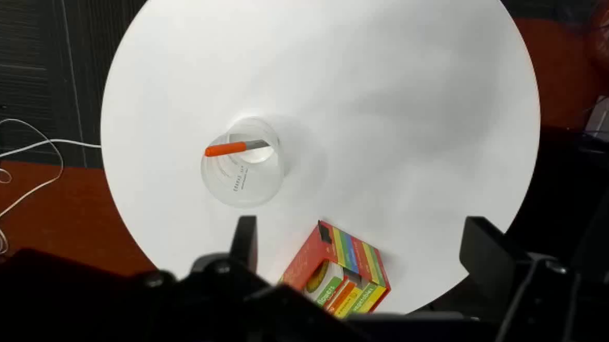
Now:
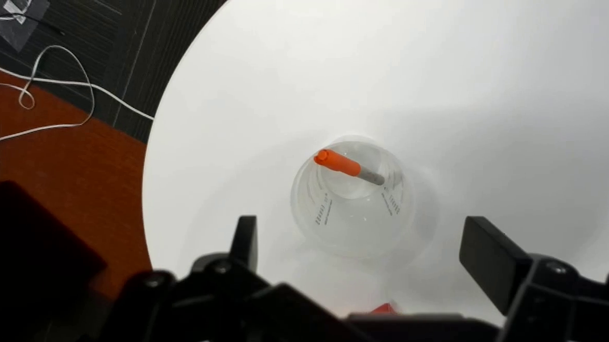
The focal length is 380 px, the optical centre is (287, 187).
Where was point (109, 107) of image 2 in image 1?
[75, 152]
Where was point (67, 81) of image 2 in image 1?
[28, 146]
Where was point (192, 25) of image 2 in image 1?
[109, 54]
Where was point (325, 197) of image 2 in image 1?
[240, 169]
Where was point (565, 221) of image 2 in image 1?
[406, 117]
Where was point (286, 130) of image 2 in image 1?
[195, 133]
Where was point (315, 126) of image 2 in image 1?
[214, 122]
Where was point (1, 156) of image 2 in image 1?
[5, 231]
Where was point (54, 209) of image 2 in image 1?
[71, 256]
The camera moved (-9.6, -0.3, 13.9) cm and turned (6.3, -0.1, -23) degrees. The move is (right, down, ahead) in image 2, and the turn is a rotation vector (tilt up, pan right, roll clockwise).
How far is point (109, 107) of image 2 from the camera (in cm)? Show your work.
Same point in image 1: (75, 152)
Lens distortion: small
Corrected for the turn = (75, 152) rotated by (-6.3, 0.1, 23) degrees = (101, 114)
Shift in x = 101 - 109 = -8 px, too small to triangulate
Depth by eye ≈ 120.8 cm
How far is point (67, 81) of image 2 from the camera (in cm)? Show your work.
Same point in image 1: (28, 146)
Lens distortion: small
Corrected for the turn = (28, 146) rotated by (-6.3, 0.1, 23) degrees = (62, 91)
Shift in y = 91 - 81 = 10 px
Pixels from centre = 91 - 187 = -96 px
Depth = (focal length · move down - pixels from centre · move ahead) / shift = (380 · (-0.3) - (-96) · 13.9) / 10 = (-114 - (-1334.4)) / 10 = 1220.4 / 10 = 122.0 cm
